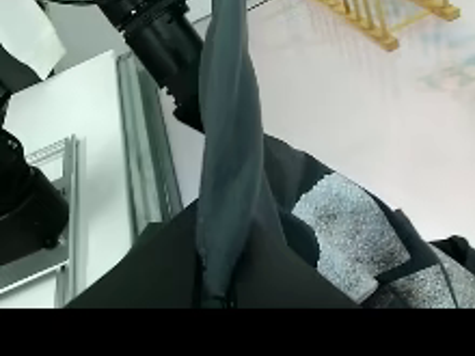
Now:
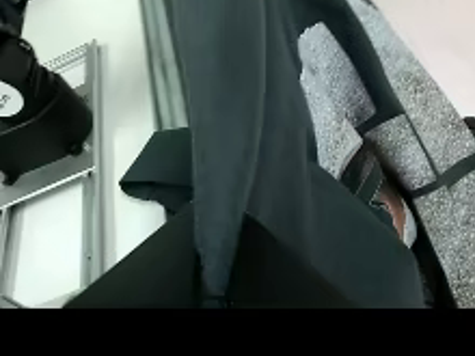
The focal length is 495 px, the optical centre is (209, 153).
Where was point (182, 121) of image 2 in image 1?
[156, 216]
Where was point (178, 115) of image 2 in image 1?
[152, 209]
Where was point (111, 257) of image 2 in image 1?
hidden
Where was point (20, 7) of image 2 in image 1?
[2, 101]
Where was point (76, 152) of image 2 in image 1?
[51, 245]
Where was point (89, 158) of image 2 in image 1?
[64, 251]
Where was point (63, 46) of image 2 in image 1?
[43, 140]
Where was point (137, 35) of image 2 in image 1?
[115, 130]
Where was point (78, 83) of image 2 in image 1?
[57, 175]
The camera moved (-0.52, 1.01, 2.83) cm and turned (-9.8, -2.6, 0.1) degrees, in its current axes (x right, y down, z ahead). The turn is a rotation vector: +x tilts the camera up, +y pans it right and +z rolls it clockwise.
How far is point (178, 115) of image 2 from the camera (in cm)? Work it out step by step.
Match in image 1: (152, 209)
Lens distortion: small
With the camera's turn undone = (152, 209) rotated by (9.8, 2.6, -0.1) degrees = (175, 124)
Shift in y = 124 − 115 = 9 px, too small to triangulate
Depth ≈ 67.4 cm
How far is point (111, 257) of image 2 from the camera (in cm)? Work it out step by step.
Match in image 1: hidden, so can't triangulate
Depth ≈ 55.4 cm
